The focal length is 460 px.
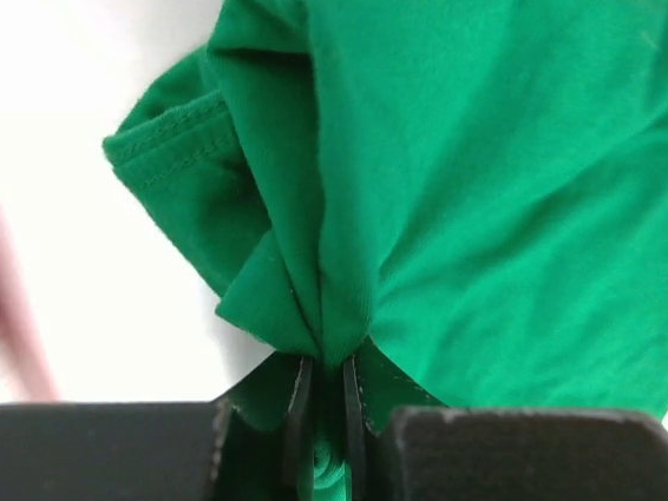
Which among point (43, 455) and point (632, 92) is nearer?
point (43, 455)

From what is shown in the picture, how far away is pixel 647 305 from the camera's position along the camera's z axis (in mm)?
218

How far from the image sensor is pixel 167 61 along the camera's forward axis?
15.2 cm

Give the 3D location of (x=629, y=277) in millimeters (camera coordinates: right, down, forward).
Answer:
(135, 12, 210)

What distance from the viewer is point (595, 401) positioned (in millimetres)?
233

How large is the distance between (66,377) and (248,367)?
3.26 inches

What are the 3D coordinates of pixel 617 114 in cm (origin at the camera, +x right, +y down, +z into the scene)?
(10.4, -5.0, 17.0)

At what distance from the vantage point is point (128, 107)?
0.158m

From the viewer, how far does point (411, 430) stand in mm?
32

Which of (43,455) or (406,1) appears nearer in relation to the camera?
(43,455)

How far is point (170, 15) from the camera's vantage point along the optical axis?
14.6 centimetres

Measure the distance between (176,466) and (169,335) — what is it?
18.5 centimetres

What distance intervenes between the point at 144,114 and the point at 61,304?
10.1 centimetres

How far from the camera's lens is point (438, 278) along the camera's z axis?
179 mm

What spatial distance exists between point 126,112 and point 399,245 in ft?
0.340

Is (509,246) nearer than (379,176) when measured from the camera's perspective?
No

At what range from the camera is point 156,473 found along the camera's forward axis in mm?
30

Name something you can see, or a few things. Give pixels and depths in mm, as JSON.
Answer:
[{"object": "green cloth", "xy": [486, 189], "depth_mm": 164}]
